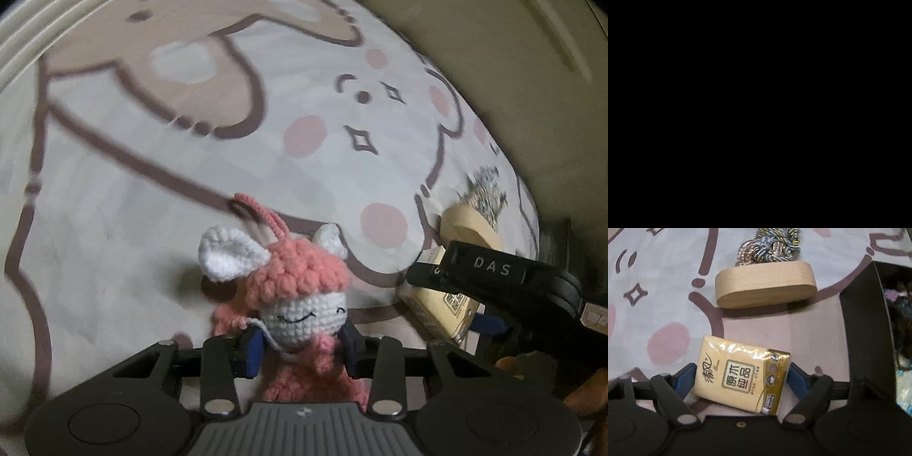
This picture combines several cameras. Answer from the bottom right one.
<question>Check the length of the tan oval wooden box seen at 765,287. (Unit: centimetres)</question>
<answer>8.7 cm</answer>
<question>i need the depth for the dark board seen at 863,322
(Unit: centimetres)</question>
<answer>13.9 cm</answer>
